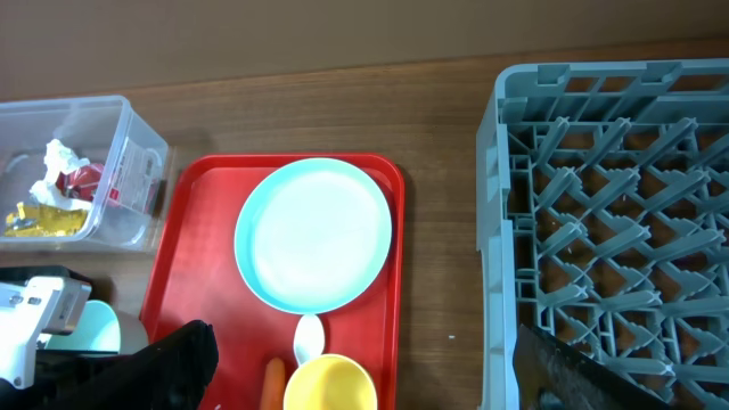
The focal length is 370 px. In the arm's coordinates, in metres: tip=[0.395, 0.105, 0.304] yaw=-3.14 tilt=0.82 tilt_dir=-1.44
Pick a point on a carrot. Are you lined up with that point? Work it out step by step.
Carrot: pixel (275, 379)
Where the gripper would land if it went straight down: (403, 350)
Offset right in the picture ≈ -0.129 m
Offset up in the picture ≈ -0.029 m
Picture right, in the arm's axes = (cos(yaw), sin(yaw)) = (cos(-3.14), sin(-3.14)) = (-1.000, -0.002)
Picture up, in the arm's axes = (-sin(yaw), cos(yaw)) = (0.002, -1.000)
Move = offset right × picture right + offset up × picture up = -0.129 × (-1.000, -0.002) + (-0.029) × (0.002, -1.000) = (0.129, 0.029) m
Goal = tip + move = (0.395, 0.105) + (0.129, 0.029) = (0.524, 0.134) m
Length of the move = √(0.129² + 0.029²) = 0.132 m
Lined up (within 0.02 m)? 0.132 ≥ 0.02, so no
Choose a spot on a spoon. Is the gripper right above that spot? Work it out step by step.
Spoon: pixel (310, 329)
Where the gripper would land if it went straight down: (403, 350)
Offset right in the picture ≈ -0.097 m
Offset up in the picture ≈ 0.020 m
Picture right, in the arm's axes = (cos(yaw), sin(yaw)) = (cos(-3.14), sin(-3.14)) = (-1.000, -0.002)
Picture up, in the arm's axes = (-sin(yaw), cos(yaw)) = (0.002, -1.000)
Move = offset right × picture right + offset up × picture up = -0.097 × (-1.000, -0.002) + 0.020 × (0.002, -1.000) = (0.097, -0.020) m
Goal = tip + move = (0.395, 0.105) + (0.097, -0.020) = (0.492, 0.085) m
Length of the move = √(0.097² + (-0.020)²) = 0.099 m
Lined up (within 0.02 m)? 0.099 ≥ 0.02, so no
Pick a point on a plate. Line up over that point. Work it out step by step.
Plate: pixel (314, 220)
Where the gripper would land if it went straight down: (403, 350)
Offset right in the picture ≈ -0.100 m
Offset up in the picture ≈ 0.145 m
Picture right, in the arm's axes = (cos(yaw), sin(yaw)) = (cos(-3.14), sin(-3.14)) = (-1.000, -0.002)
Picture up, in the arm's axes = (-sin(yaw), cos(yaw)) = (0.002, -1.000)
Move = offset right × picture right + offset up × picture up = -0.100 × (-1.000, -0.002) + 0.145 × (0.002, -1.000) = (0.100, -0.145) m
Goal = tip + move = (0.395, 0.105) + (0.100, -0.145) = (0.495, -0.040) m
Length of the move = √(0.100² + (-0.145)²) = 0.176 m
Lined up before the move (within 0.02 m)? 0.176 ≥ 0.02, so no
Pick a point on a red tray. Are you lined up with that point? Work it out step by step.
Red tray: pixel (198, 289)
Where the gripper would land if it went straight down: (403, 350)
Offset right in the picture ≈ -0.241 m
Offset up in the picture ≈ 0.065 m
Picture right, in the arm's axes = (cos(yaw), sin(yaw)) = (cos(-3.14), sin(-3.14)) = (-1.000, -0.002)
Picture up, in the arm's axes = (-sin(yaw), cos(yaw)) = (0.002, -1.000)
Move = offset right × picture right + offset up × picture up = -0.241 × (-1.000, -0.002) + 0.065 × (0.002, -1.000) = (0.241, -0.065) m
Goal = tip + move = (0.395, 0.105) + (0.241, -0.065) = (0.636, 0.040) m
Length of the move = √(0.241² + (-0.065)²) = 0.250 m
Lined up (within 0.02 m)? 0.250 ≥ 0.02, so no
